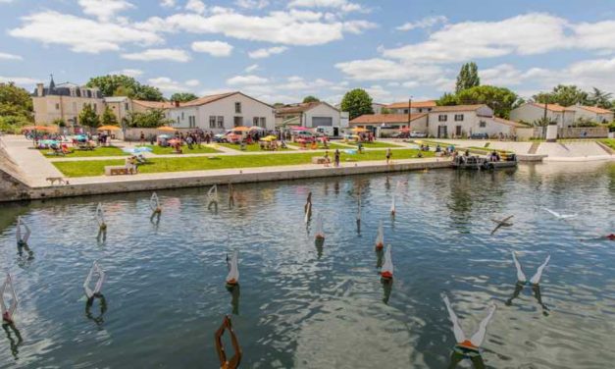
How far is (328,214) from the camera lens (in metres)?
26.3

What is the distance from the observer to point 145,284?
15008mm

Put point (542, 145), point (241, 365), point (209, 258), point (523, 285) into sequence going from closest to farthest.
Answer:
point (241, 365) → point (523, 285) → point (209, 258) → point (542, 145)

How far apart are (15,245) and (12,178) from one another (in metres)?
12.7

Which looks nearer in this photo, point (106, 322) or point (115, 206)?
point (106, 322)

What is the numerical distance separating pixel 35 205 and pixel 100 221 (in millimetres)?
9879

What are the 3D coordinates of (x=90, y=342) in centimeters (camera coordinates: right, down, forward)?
(-600, 436, 1122)

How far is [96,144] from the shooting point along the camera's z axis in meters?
53.7

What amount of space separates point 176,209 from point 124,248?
842cm

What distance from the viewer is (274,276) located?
15.7m

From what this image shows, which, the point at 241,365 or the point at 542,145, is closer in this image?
the point at 241,365

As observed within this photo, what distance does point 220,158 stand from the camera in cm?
4650

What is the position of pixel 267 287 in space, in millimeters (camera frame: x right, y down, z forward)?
(-1460, 3722, 14711)

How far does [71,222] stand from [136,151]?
749 inches

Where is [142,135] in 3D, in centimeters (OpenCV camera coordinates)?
(-2406, -709, 5916)

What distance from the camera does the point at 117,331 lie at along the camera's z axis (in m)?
11.8

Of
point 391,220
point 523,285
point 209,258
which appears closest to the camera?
point 523,285

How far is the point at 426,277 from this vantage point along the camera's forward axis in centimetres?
1557

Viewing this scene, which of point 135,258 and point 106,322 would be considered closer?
point 106,322

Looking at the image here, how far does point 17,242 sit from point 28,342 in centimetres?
1064

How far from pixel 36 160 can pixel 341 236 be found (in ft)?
115

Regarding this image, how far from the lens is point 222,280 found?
604 inches

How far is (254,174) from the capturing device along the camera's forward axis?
39656 mm
